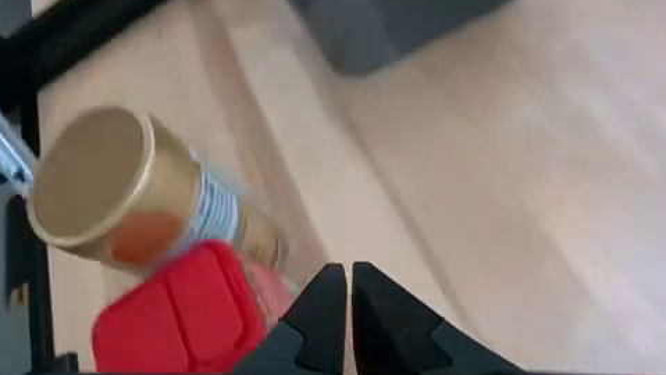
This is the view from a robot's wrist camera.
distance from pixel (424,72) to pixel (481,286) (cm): 12.3
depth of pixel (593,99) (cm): 22.0
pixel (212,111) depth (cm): 30.5
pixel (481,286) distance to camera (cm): 20.1
